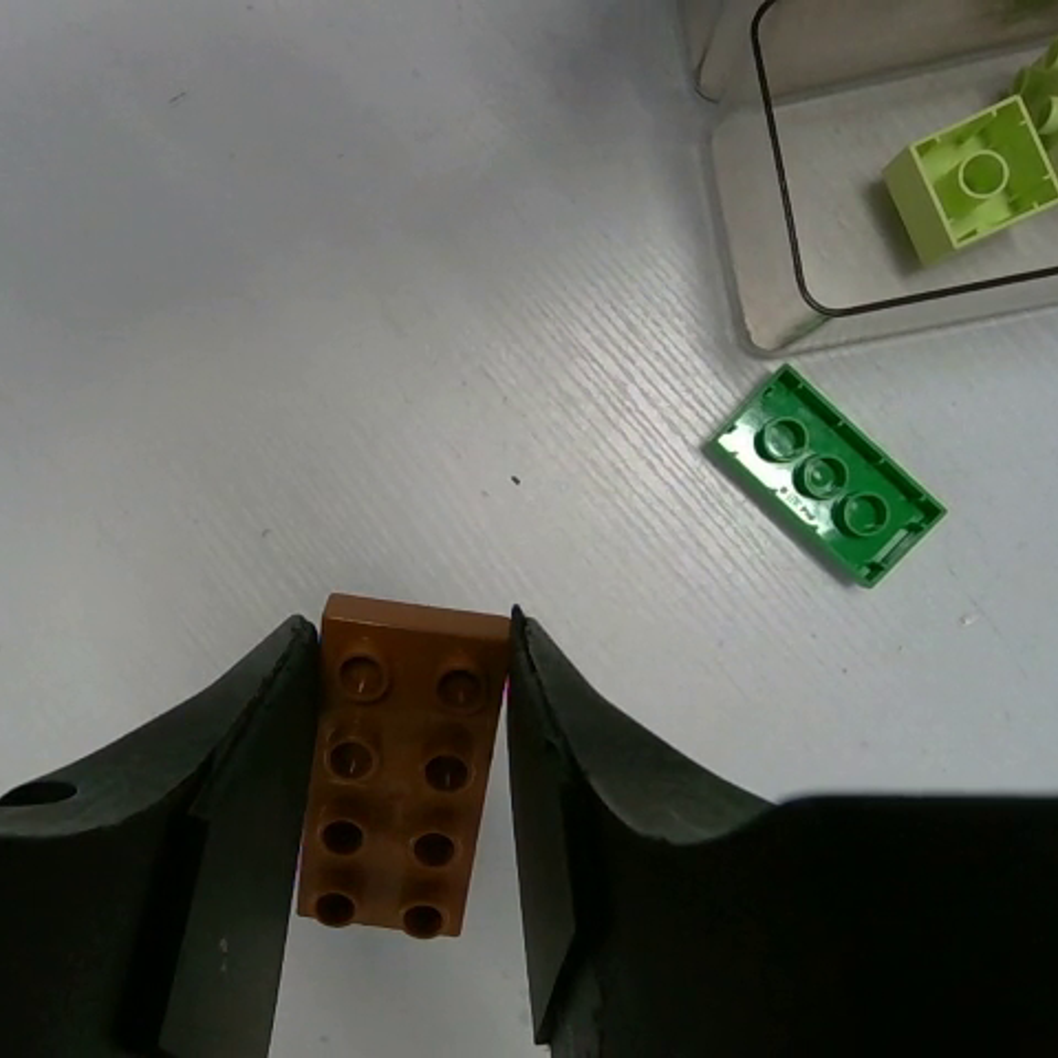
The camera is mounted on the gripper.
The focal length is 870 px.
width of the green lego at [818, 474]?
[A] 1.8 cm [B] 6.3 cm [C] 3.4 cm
C
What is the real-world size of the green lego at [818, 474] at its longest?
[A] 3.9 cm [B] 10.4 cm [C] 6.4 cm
C
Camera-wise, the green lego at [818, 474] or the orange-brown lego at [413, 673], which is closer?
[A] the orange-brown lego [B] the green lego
A
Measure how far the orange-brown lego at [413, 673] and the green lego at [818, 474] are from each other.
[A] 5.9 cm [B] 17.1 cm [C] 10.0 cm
B
